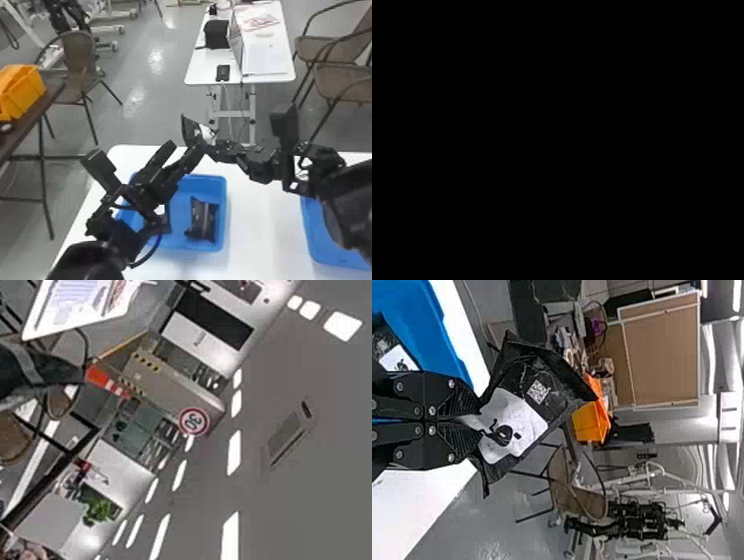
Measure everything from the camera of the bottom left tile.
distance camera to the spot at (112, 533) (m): 9.63
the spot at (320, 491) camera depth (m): 3.21
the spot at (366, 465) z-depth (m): 2.88
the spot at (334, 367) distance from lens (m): 4.57
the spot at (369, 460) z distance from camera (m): 2.87
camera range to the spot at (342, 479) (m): 3.04
